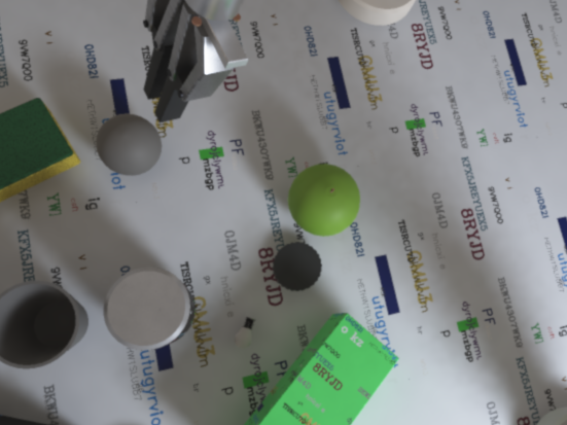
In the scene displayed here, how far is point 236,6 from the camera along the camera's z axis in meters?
0.260

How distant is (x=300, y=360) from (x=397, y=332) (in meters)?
0.130

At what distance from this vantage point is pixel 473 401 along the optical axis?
588mm

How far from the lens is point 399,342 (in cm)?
59.3

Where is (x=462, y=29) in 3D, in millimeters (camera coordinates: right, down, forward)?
(255, -260, 698)

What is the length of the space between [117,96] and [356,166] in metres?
0.297

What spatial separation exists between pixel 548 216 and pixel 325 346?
371 mm

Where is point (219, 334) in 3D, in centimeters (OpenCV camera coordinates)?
(-7.0, 13.7, 57.1)

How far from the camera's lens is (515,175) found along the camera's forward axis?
2.164ft

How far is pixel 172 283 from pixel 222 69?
242mm

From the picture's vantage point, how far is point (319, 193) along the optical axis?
1.775 feet

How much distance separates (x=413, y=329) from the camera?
598 mm

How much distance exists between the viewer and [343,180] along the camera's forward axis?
0.550 meters

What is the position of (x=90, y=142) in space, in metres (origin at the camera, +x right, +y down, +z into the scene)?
(-0.218, -0.079, 0.600)

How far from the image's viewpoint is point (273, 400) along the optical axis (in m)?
0.513

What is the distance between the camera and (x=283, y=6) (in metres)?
0.669
